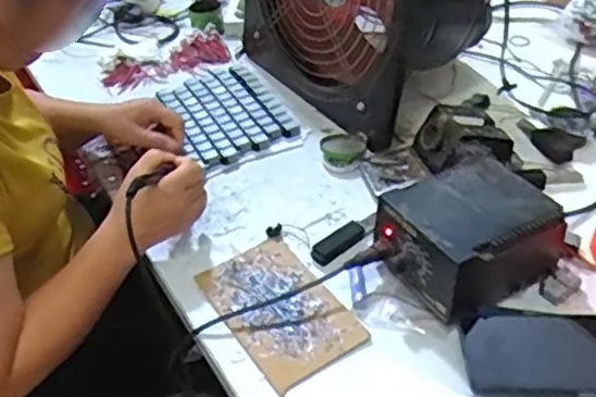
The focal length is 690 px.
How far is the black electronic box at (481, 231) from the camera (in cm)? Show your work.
Opposite edges: (392, 273), (547, 195)
Real size ≈ 17.2 cm
Apparent size = √((547 − 392)² + (273 − 195)²) = 174 px
Depth = focal length × real size / apparent size = 690 × 17.2 / 174 = 68.2 cm
